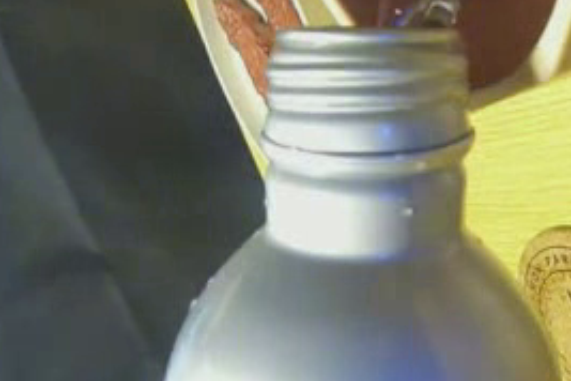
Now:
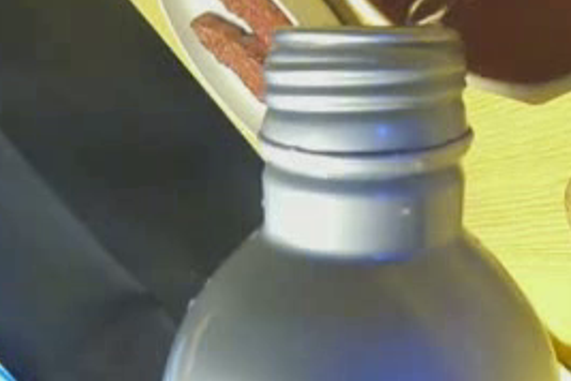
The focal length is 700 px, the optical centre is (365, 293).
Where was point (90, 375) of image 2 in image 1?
[22, 321]
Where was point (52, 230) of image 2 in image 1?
[25, 170]
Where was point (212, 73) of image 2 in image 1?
[222, 53]
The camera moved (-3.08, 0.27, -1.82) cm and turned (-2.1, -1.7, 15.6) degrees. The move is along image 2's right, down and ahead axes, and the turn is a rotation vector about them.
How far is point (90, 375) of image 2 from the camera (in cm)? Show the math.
In image 1: (22, 321)
Lens distortion: too large to triangulate
Depth ≈ 65.6 cm
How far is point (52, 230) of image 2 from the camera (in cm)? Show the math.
In image 1: (25, 170)
Lens distortion: too large to triangulate
Depth ≈ 63.3 cm
